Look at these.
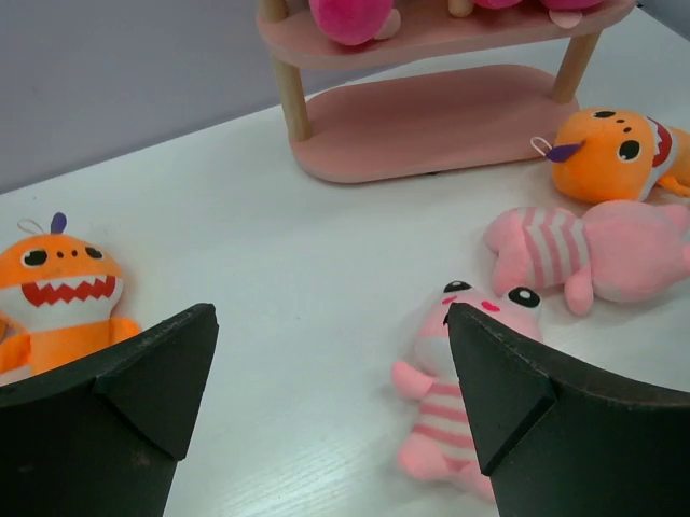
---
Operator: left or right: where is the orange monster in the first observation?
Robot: left
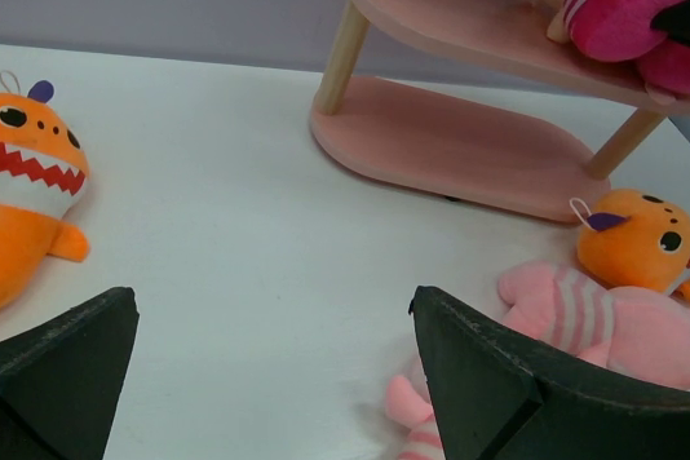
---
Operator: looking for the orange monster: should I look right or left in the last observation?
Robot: left
